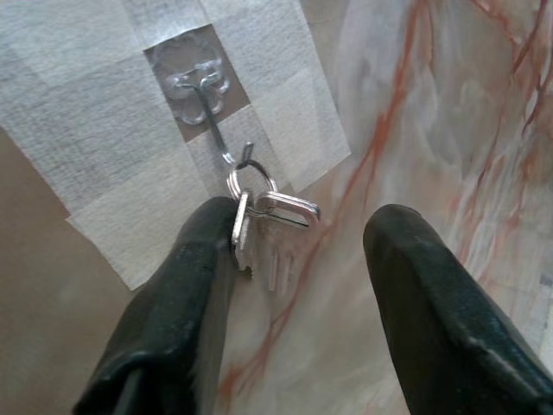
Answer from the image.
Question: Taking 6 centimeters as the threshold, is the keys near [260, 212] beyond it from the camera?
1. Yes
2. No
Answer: 1

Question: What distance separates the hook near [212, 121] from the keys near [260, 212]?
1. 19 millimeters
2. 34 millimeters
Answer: 2

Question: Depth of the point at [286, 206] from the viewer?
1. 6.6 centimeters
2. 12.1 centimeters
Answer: 2

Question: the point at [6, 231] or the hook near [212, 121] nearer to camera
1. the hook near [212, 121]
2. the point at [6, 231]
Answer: 2

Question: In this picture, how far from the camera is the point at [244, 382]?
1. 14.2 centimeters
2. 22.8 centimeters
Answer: 1

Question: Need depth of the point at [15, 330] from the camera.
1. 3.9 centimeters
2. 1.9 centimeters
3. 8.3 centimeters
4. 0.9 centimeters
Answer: 3

